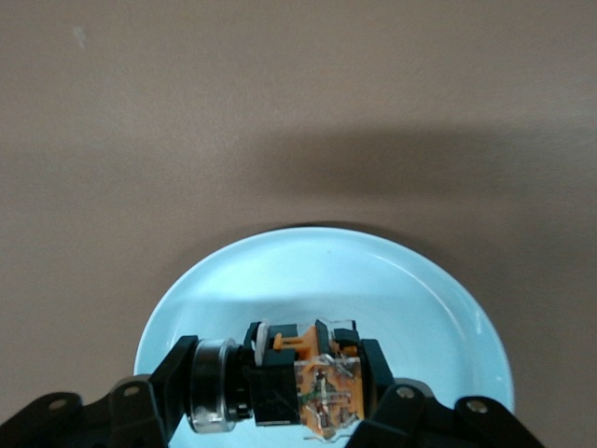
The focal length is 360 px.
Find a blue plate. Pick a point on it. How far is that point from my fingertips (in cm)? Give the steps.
Where the fingertips would meet: pixel (278, 364), depth: about 16.4 cm
Blue plate: pixel (299, 274), depth: about 17.8 cm
Forward = object depth - fingertip depth = 17.8 - 16.4 = 1.4 cm
Right of the fingertips: about 1.0 cm
Down from the fingertips: about -3.9 cm
Total distance = sqrt(forward^2 + right^2 + down^2) = sqrt(1.4^2 + 1.0^2 + (-3.9)^2) = 4.3 cm
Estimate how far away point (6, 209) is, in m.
0.188
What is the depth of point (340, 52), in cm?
15.9
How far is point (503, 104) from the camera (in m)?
0.159
